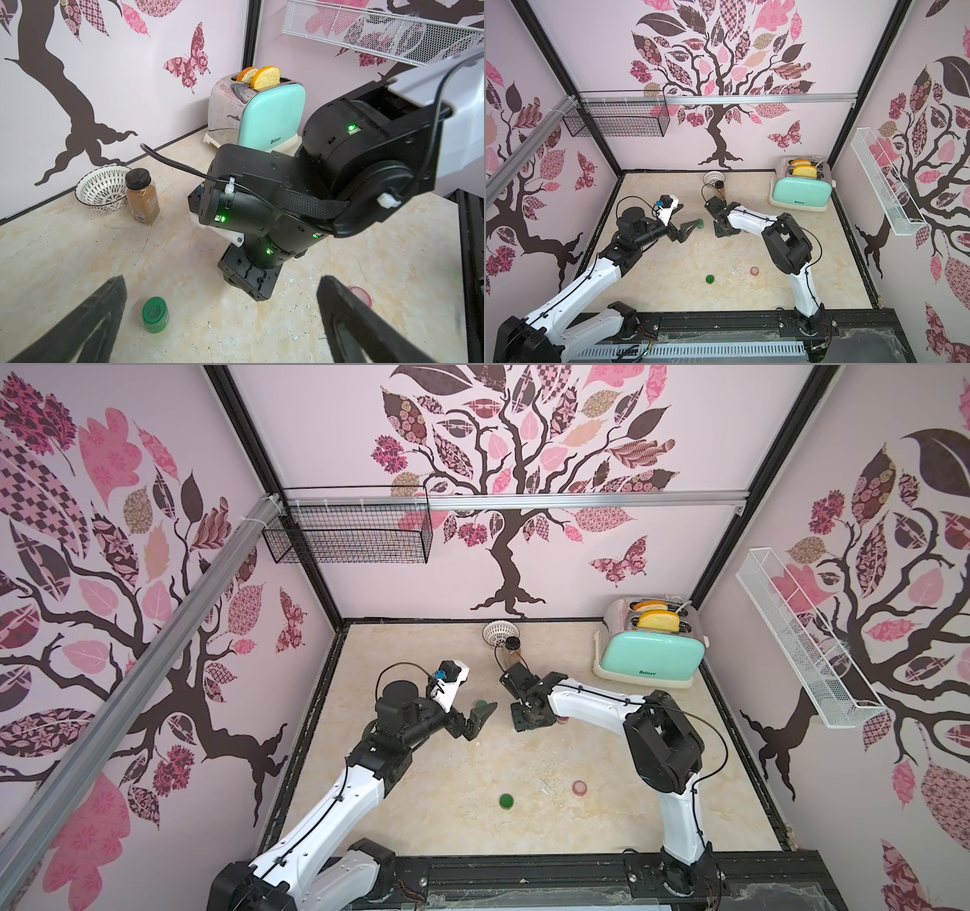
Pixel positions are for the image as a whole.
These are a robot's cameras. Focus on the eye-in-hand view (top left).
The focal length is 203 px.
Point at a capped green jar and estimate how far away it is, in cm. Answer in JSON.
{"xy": [155, 313], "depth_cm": 27.5}
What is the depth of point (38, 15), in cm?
35.3
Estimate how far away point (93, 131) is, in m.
0.501
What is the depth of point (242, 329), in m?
0.298
